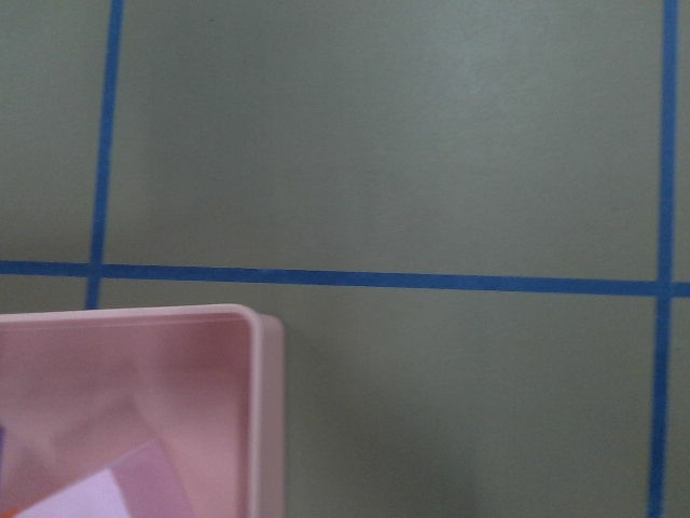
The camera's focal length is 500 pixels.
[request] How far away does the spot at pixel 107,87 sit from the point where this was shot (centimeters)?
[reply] approx. 37.3 centimeters
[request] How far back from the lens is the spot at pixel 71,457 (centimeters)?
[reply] approx. 35.1 centimeters
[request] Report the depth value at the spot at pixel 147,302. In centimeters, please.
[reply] approx. 36.0 centimeters
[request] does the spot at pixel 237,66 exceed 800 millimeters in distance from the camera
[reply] no
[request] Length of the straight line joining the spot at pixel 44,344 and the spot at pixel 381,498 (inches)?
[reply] approx. 10.3 inches
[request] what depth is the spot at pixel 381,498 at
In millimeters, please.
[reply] approx. 338 millimeters
